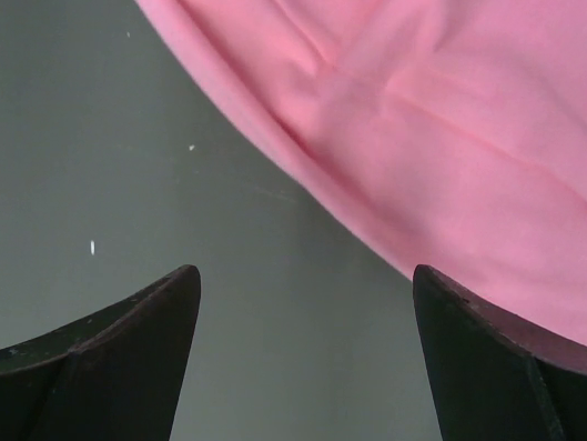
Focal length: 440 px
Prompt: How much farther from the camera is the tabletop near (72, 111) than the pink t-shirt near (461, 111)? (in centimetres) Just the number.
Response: 5.0

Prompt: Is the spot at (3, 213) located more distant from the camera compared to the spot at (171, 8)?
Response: Yes.

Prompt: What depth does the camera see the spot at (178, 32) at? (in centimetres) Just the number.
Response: 21.7

